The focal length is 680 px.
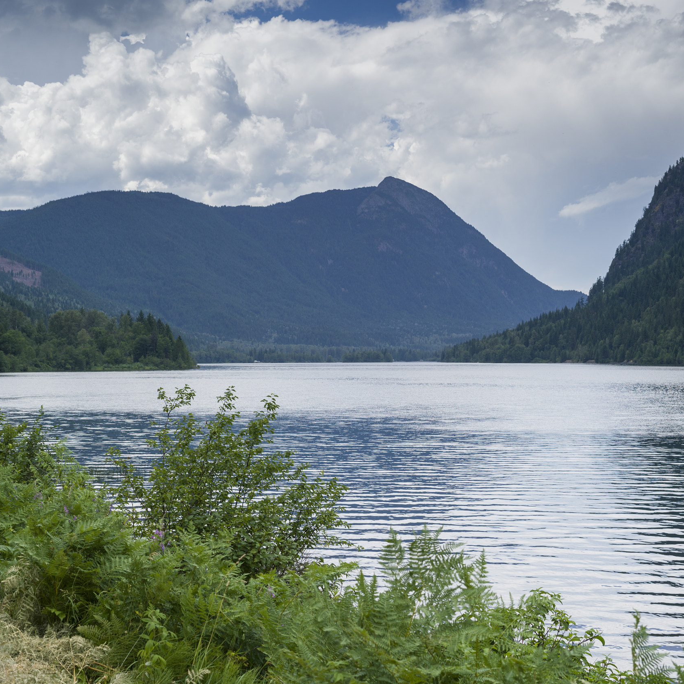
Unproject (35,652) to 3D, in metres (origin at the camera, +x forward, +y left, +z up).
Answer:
(5.53, 2.51, -2.55)

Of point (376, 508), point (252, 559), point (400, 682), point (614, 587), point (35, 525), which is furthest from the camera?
point (376, 508)

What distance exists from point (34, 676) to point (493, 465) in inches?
1355

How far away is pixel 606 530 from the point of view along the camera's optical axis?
75.8 ft

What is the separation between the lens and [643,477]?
33.2 meters

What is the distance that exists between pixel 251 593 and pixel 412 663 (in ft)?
12.2

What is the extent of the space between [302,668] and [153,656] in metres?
1.82

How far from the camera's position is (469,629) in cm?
398

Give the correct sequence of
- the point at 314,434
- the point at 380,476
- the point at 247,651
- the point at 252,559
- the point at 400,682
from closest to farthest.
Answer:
the point at 400,682, the point at 247,651, the point at 252,559, the point at 380,476, the point at 314,434

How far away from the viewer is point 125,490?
13134 mm

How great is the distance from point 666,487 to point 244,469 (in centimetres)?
2426

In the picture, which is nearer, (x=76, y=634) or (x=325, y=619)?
(x=325, y=619)

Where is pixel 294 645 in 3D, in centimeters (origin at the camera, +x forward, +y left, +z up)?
(509, 36, -229)

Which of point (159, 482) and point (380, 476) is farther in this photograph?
point (380, 476)

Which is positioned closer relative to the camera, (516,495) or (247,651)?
(247,651)

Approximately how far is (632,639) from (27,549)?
216 inches

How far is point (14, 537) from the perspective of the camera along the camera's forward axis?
6841mm

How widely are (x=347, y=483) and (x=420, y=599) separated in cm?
2803

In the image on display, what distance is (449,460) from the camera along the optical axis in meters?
39.3

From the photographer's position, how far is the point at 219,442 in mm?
13201

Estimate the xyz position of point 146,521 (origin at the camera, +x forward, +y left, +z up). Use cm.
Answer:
(1234, 356, -328)

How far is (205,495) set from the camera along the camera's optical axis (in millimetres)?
12556

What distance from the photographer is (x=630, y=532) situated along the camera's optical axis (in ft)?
74.5
